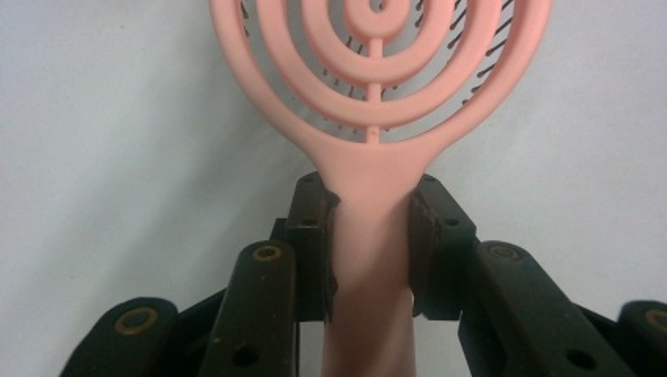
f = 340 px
Prompt: Now find how far the surface at (x=537, y=256) is from the brush at (x=378, y=95). Report lengths in centimetres. Reply in plain English.
Response: The straight-line distance between the brush at (x=378, y=95) and the surface at (x=537, y=256) is 10.8 centimetres.

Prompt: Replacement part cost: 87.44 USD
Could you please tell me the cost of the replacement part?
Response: The replacement part costs 87.44 USD.

Prompt: distance from camera to the surface at (x=348, y=278), in centimetres? Reply in plain English.
Response: Relative to the camera, the surface at (x=348, y=278) sits at a depth of 7.9 centimetres.

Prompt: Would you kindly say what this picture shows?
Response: The picture shows a black gripper with its jaws on either side of a pink hairbrush handle, above a plain pale surface.

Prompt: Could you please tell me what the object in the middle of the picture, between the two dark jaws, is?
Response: A pink hairbrush

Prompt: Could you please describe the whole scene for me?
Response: A pink hairbrush with an open, ringed head and dark bristles is positioned with its handle between the two black jaws of a gripper. Behind it is a plain, pale grey-white surface with soft shadows on the left.

Prompt: Give the depth of the brush at (x=378, y=95) relative to the camera. Report lengths in centimetres. Reply in plain English.
Response: Seen from the camera, the brush at (x=378, y=95) lies at a depth of 6.9 centimetres.

